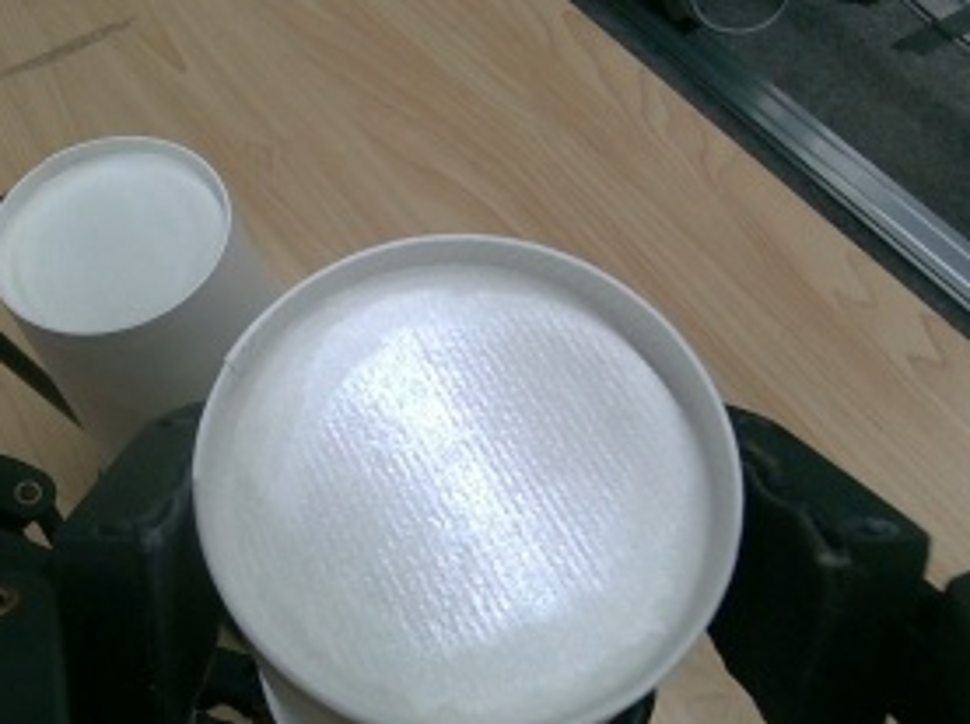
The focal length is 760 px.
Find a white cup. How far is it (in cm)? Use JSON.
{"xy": [131, 281], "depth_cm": 16.4}
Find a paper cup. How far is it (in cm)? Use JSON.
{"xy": [467, 459], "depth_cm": 7.5}
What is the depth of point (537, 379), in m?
0.078
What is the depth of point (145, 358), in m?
0.165
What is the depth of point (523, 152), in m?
0.365
